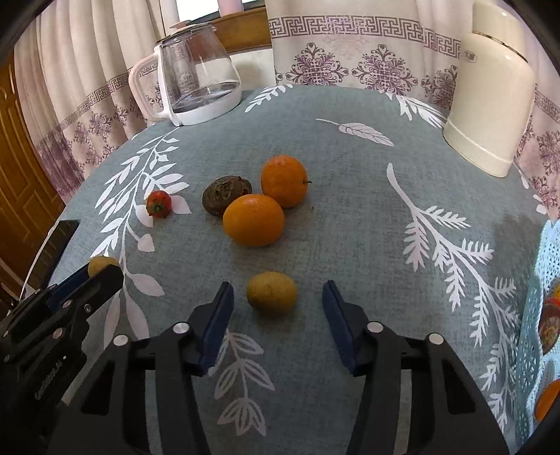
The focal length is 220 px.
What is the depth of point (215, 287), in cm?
13.6
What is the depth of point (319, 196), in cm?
17.4
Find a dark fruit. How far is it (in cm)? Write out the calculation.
Position in the image: (224, 190)
Endpoints: (205, 209), (243, 178)
Span in the image = sqrt((243 - 205)**2 + (209 - 178)**2) = 49 px
Real span ~ 4.0 cm
Depth = focal length * real span / span in the image = 220 * 4.0 / 49 = 18.0 cm
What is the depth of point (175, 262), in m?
0.15
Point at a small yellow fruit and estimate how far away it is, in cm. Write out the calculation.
Position in the image: (271, 291)
Endpoints: (247, 284), (296, 300)
Span in the image = sqrt((296 - 247)**2 + (300 - 284)**2) = 52 px
Real span ~ 2.8 cm
Depth = focal length * real span / span in the image = 220 * 2.8 / 52 = 11.8 cm
